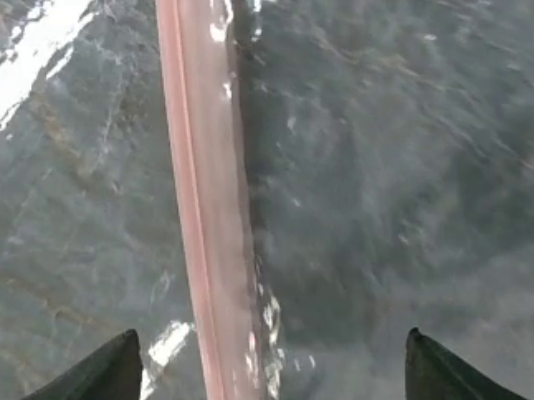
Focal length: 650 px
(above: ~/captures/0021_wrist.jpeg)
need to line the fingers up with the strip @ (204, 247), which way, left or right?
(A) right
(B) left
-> B
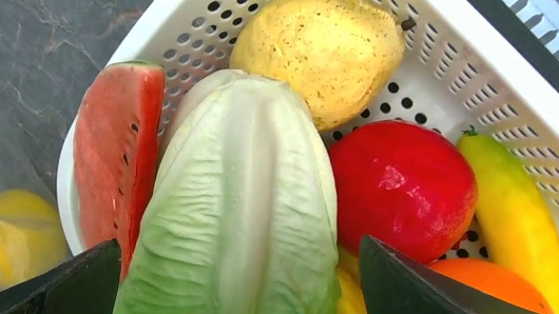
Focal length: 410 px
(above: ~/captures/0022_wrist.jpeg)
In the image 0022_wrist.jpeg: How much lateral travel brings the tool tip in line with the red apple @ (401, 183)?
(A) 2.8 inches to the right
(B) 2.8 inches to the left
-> A
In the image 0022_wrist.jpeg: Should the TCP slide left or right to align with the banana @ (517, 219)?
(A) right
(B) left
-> A
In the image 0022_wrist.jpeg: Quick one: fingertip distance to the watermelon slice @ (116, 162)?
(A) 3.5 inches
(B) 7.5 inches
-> A
